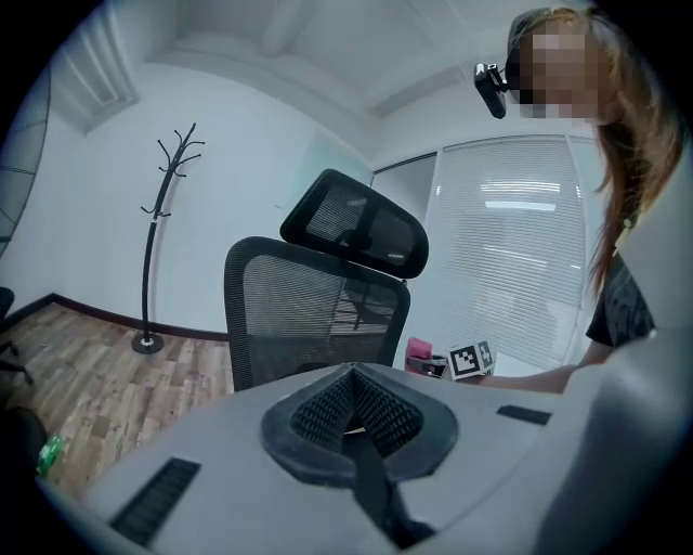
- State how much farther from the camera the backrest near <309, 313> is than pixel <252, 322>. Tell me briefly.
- Estimated 2.9 inches.
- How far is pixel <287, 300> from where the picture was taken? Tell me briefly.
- Close to 13.9 inches.
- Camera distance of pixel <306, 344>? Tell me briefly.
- Estimated at 14.3 inches.
